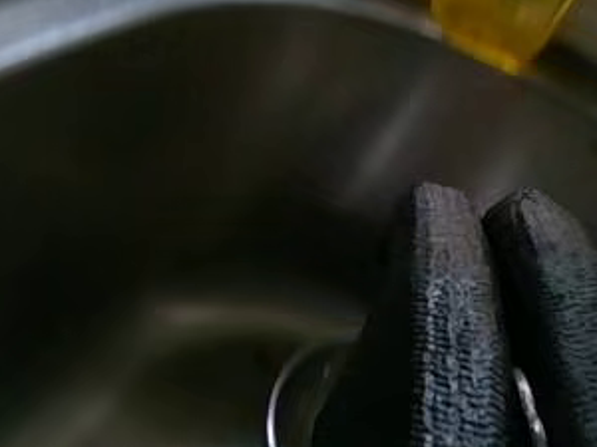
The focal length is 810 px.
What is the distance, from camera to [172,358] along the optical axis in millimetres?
415

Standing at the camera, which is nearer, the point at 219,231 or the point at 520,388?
the point at 520,388

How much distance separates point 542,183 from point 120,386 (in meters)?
0.23

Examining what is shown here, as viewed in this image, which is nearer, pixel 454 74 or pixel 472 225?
pixel 472 225

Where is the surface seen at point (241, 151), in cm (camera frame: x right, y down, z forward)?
(-2.6, -3.4, 38.6)

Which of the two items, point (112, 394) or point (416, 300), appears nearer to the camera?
point (416, 300)

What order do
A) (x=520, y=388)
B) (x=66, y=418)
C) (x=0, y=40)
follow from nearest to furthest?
(x=520, y=388)
(x=0, y=40)
(x=66, y=418)

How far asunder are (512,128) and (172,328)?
0.657ft

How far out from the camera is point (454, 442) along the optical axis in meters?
0.06

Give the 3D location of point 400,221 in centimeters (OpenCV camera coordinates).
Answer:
(1.1, 0.0, 8.7)

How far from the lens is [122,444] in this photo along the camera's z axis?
38.5 cm

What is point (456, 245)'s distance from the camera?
3.01 inches

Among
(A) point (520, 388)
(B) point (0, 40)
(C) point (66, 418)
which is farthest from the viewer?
(C) point (66, 418)

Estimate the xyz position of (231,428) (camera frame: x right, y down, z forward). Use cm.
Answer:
(-3.1, 9.8, 40.8)

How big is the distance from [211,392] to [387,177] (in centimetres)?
13.9

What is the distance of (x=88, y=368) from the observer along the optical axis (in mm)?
390

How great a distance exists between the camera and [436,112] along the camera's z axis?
16.14 inches

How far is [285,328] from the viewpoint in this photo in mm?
445

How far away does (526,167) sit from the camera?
416 millimetres

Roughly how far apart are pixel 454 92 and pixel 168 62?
154 millimetres

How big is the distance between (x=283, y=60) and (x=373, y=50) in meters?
0.05

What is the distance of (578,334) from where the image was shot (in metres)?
0.07
